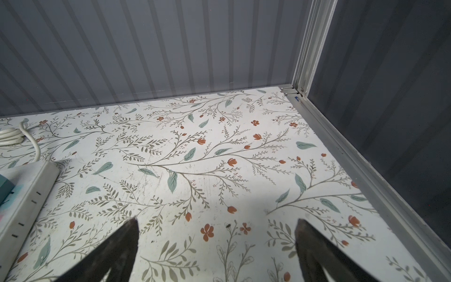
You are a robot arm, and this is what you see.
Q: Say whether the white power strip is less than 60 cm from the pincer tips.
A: yep
